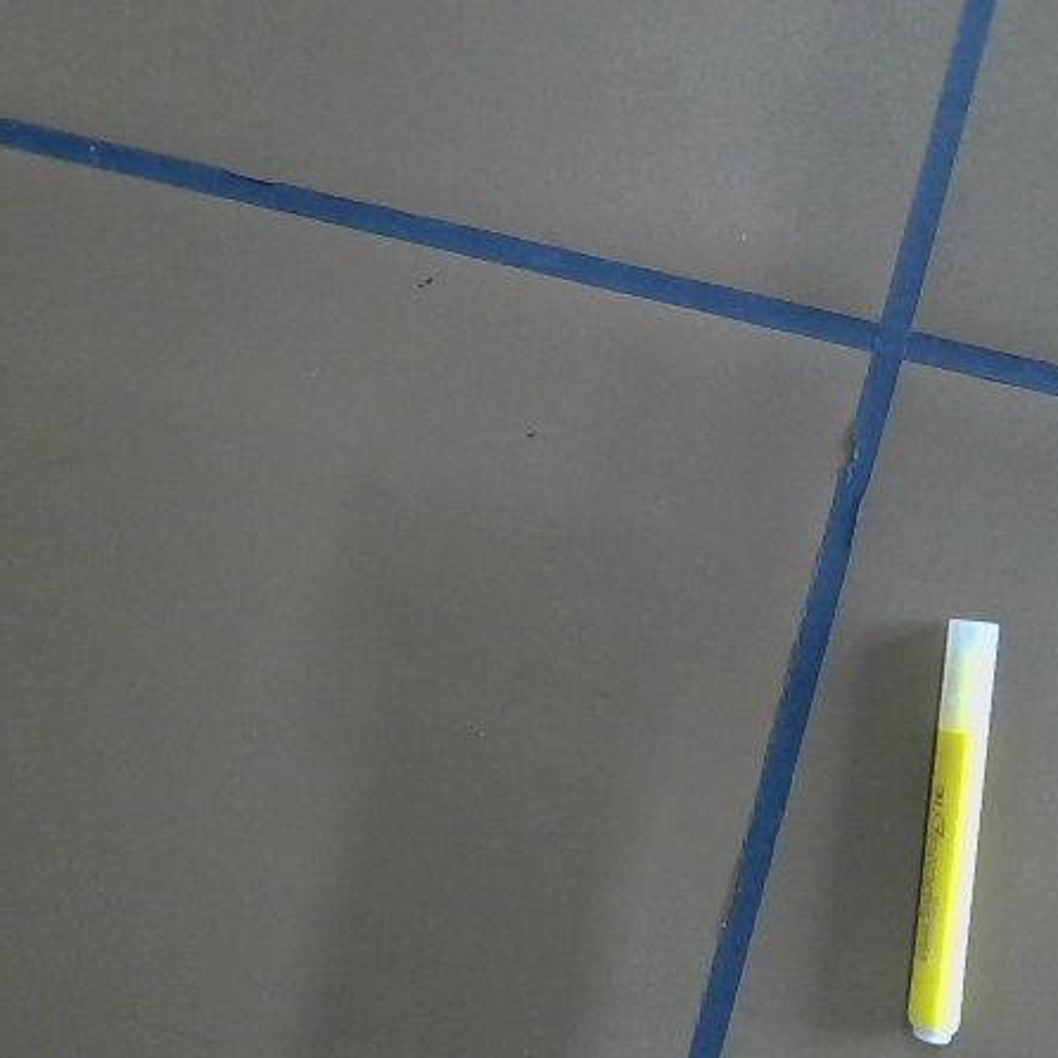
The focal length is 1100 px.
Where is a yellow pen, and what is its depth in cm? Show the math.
Pixel: (950, 833)
Opposite edges: (931, 1042), (973, 621)
Size in pixels = √((973 - 931)² + (1042 - 621)²) = 423 px
Actual size ≈ 13.3 cm
Distance from the camera = focal length · actual size / size in pixels = 1100 · 13.3 / 423 = 34.6 cm
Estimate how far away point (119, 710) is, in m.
0.381
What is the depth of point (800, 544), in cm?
36.8
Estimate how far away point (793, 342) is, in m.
0.372
